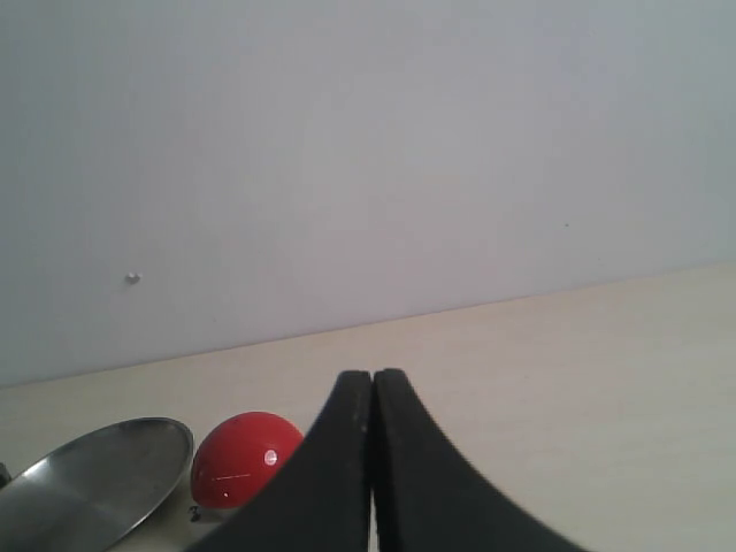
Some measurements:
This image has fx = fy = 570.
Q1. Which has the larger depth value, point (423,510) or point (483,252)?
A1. point (483,252)

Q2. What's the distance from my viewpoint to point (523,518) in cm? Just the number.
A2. 6.7

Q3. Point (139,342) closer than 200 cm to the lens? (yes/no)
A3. yes

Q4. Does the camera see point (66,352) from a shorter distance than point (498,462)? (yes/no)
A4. no

